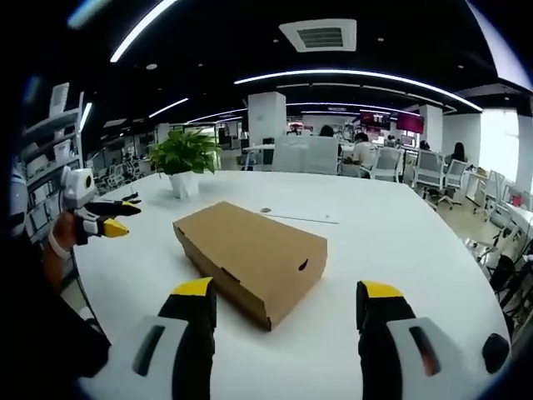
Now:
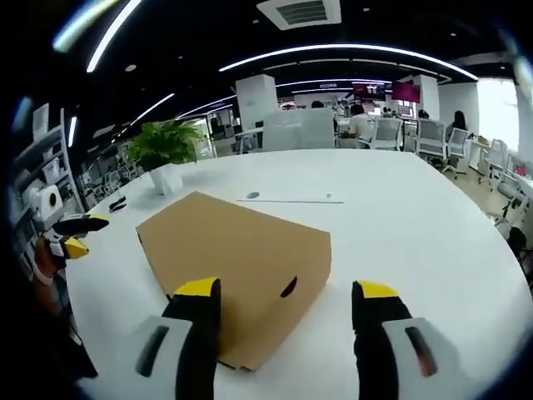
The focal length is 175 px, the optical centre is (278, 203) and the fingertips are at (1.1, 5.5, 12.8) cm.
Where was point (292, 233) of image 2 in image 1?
[302, 236]
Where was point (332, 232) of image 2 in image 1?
[329, 239]
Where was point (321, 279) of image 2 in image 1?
[319, 271]
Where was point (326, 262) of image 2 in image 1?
[323, 257]
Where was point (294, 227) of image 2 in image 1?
[301, 232]
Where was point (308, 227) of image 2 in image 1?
[311, 234]
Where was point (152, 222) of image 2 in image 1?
[190, 220]
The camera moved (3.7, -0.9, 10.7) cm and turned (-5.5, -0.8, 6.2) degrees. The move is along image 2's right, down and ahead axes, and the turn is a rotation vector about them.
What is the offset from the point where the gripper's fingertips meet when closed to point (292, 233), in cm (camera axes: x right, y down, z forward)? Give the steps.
Match in image 1: (302, 236)
Lens distortion: small
Without the rotation = (302, 236) rotated by (5.5, 0.8, -6.2) degrees = (307, 216)
Parallax in y = 216 - 233 = -17 px
Pixels from centre = 216 - 203 = 13 px
Depth = (focal length * move down - pixels from centre * move ahead) / parallax = (175 * (-0.9) - 13 * 10.7) / (-17) = (-157.5 - 139.1) / (-17) = -296.6 / (-17) = 17.4 cm
Right of the camera = (x - centre x) * depth / focal length = (292 - 278) * 17.4 / 175 = 1.4 cm
Down from the camera = (y - centre y) * depth / focal length = (233 - 203) * 17.4 / 175 = 3.0 cm
From the fingertips = (right, down, depth) - fingertips = (1.4, 3.0, 17.4) - (1.1, 5.5, 12.8) = (0.3, -2.5, 4.6) cm
Between the fingers? no
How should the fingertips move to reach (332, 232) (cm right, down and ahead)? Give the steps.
Match in image 1: (329, 239)
Lens distortion: too large to triangulate
Depth ≈ 30.5 cm
Right of the camera ≈ 9.9 cm
Down from the camera ≈ 5.2 cm
From the fingertips = (right, down, depth) - fingertips = (9.9, 5.2, 30.5) - (1.1, 5.5, 12.8) = (8.8, -0.3, 17.7) cm
Between the fingers? no
